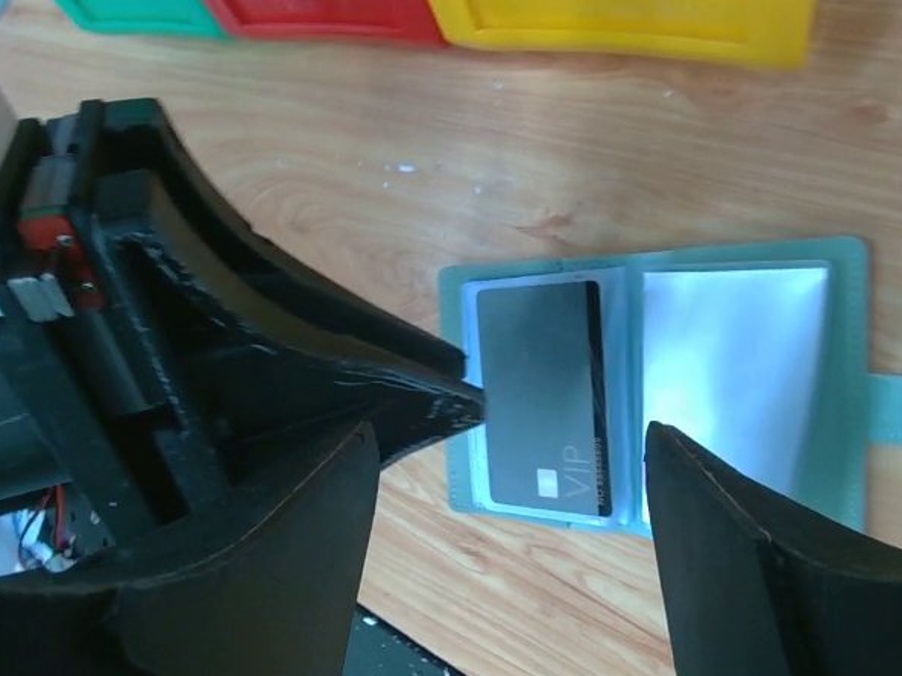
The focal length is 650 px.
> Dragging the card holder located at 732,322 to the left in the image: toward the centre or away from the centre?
Toward the centre.
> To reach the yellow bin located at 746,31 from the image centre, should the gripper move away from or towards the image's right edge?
Towards.
